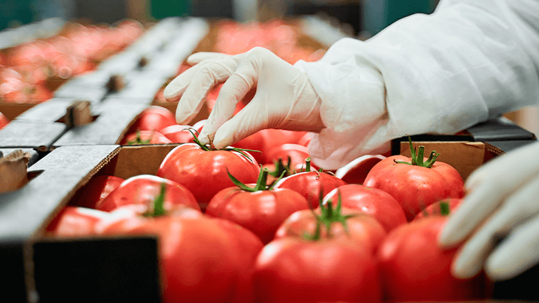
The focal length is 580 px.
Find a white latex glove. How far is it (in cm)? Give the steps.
Position in the image: (239, 79)
Edges: (165, 88), (320, 102)
Apparent size = sqrt((320 - 165)^2 + (102 - 88)^2) = 156 px
Real size: about 15.7 cm
Distance from the camera = focal length * real size / apparent size = 580 * 15.7 / 156 = 58.4 cm
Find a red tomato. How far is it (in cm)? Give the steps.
Position in the image: (337, 229)
Edges: (282, 223), (384, 229)
Apparent size = sqrt((384 - 282)^2 + (229 - 223)^2) = 102 px
Real size: about 6.6 cm
Distance from the camera = focal length * real size / apparent size = 580 * 6.6 / 102 = 37.5 cm
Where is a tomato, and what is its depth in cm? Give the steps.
Position in the image: (422, 266)
Edges: (386, 239), (474, 299)
Apparent size = sqrt((474 - 386)^2 + (299 - 239)^2) = 107 px
Real size: about 6.4 cm
Distance from the camera = focal length * real size / apparent size = 580 * 6.4 / 107 = 34.7 cm
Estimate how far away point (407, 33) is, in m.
0.650
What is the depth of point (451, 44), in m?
0.622
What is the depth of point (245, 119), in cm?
56.6
